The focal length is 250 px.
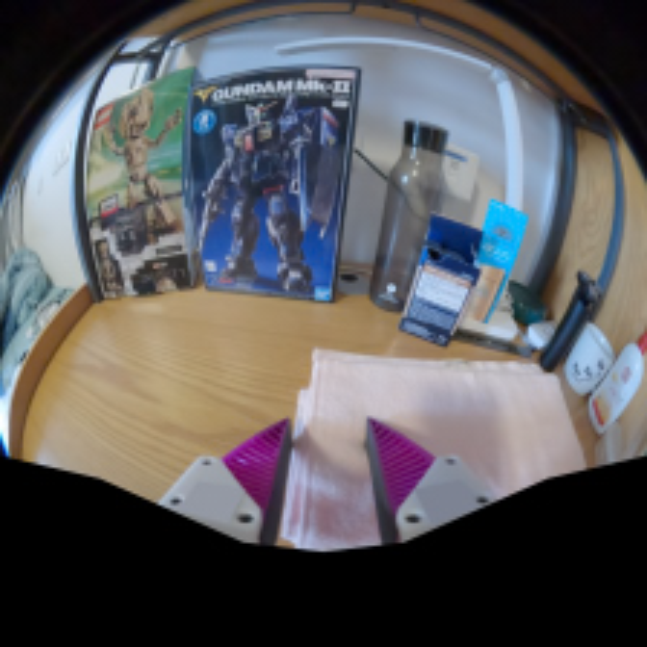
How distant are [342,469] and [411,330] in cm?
19.4

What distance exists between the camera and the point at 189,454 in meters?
0.167

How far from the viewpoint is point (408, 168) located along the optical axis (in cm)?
23.6

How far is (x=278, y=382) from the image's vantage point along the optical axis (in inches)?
9.39

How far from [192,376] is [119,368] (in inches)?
4.20

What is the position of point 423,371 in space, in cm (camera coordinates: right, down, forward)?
(10.8, 5.3, 25.8)

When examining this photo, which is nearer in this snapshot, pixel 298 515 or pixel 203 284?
pixel 298 515

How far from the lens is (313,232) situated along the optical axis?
10.97 inches

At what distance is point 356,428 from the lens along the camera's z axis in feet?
0.665

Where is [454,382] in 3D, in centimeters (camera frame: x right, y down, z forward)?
(14.4, 6.6, 24.7)

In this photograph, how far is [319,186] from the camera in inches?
9.51

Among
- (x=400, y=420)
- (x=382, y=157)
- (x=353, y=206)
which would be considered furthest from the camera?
(x=353, y=206)

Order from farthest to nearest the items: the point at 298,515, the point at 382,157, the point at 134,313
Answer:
1. the point at 382,157
2. the point at 134,313
3. the point at 298,515

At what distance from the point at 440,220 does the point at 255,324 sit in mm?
251

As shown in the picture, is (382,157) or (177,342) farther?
(382,157)

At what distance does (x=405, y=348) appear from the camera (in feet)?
0.952

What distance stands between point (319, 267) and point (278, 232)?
66 millimetres

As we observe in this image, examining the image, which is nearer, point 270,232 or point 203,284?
point 270,232

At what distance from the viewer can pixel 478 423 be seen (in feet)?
0.671

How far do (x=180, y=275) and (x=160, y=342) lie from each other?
11.9cm

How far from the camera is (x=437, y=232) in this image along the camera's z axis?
257mm

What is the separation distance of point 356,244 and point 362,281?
0.093 m

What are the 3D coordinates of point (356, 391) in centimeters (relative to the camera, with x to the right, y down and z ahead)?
(3.1, 6.6, 23.5)
